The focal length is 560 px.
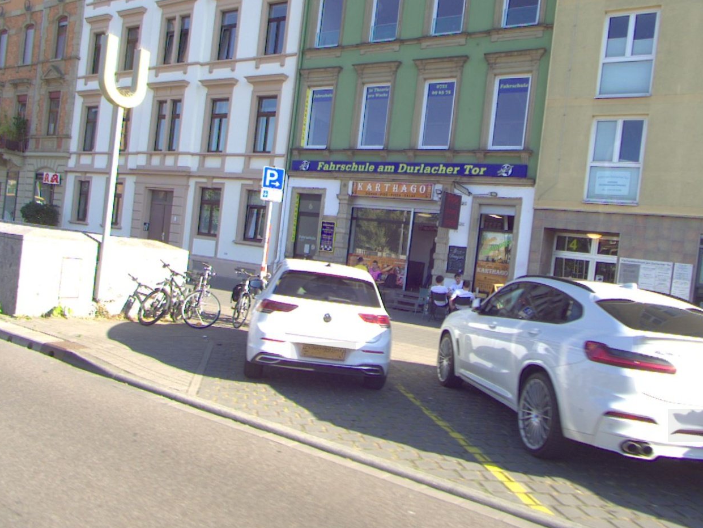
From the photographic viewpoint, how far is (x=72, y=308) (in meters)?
9.34

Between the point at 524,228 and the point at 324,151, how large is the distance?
7546mm

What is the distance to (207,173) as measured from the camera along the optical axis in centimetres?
2270

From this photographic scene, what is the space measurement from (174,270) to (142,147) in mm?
16109

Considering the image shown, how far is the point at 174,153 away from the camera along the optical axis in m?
23.8

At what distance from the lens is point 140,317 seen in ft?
32.1

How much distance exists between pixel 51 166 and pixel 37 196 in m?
2.07

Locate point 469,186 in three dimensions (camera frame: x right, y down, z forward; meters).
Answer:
(3.56, -2.25, 16.67)

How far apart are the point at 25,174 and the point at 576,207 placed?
28.2 meters

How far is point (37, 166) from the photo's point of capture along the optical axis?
29.8 meters

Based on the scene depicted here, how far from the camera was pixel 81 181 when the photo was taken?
2780cm

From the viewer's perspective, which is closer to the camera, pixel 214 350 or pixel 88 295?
pixel 214 350

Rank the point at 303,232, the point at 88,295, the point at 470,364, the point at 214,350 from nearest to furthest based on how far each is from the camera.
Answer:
the point at 470,364 → the point at 214,350 → the point at 88,295 → the point at 303,232

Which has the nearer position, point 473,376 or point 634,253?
point 473,376

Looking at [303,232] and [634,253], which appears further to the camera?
[303,232]

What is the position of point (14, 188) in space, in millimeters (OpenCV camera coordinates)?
(-18490, -3970, 32042)

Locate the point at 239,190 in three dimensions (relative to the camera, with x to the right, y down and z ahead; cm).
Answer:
(-428, -273, 2198)

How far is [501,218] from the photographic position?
19330 mm

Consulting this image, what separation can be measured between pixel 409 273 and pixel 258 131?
837cm

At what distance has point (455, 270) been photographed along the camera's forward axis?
1674 centimetres

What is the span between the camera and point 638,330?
13.9 ft

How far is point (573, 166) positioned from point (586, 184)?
1.91ft

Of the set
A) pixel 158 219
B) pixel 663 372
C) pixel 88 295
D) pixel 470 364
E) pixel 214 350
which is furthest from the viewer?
pixel 158 219
